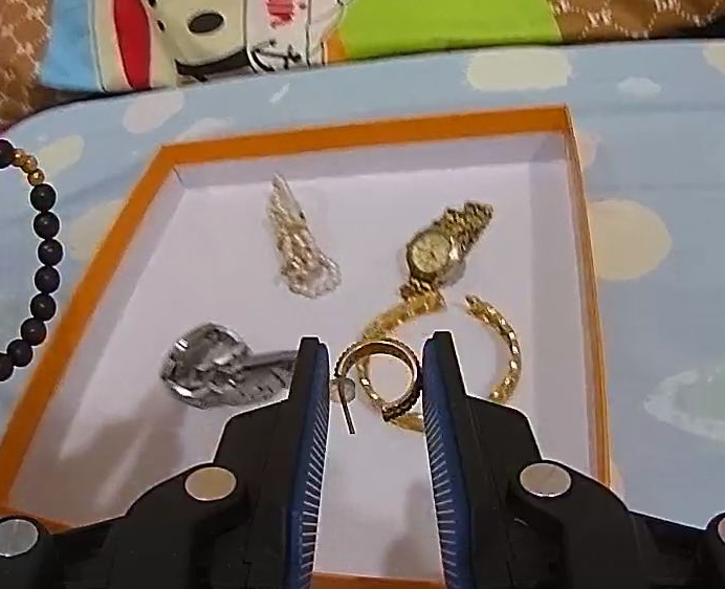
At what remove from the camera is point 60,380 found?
247 millimetres

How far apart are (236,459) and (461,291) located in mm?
176

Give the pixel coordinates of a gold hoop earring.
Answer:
(378, 376)

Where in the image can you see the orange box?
(580, 292)

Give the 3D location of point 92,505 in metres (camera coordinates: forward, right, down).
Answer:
(0.225, -0.102, 0.083)

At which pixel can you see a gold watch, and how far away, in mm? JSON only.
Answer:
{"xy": [441, 245], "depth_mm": 256}

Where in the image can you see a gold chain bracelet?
(504,345)

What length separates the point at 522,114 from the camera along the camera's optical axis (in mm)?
276

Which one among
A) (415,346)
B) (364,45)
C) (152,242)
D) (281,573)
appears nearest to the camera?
(281,573)

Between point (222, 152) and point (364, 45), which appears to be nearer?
point (222, 152)

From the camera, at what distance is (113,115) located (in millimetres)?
425

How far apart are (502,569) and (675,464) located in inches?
5.72

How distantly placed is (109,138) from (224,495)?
0.382m

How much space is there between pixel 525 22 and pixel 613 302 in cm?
25.5

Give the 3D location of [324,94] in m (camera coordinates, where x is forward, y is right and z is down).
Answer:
(0.375, -0.023, -0.118)

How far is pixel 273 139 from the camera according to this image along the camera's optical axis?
1.017ft

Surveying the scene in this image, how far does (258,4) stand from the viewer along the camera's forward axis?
44.4cm

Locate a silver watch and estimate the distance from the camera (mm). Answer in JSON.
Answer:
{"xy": [216, 366], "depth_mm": 243}

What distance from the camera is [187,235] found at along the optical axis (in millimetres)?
316

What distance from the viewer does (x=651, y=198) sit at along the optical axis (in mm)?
261

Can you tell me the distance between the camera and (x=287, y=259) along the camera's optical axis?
11.09 inches

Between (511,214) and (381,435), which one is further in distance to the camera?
(511,214)
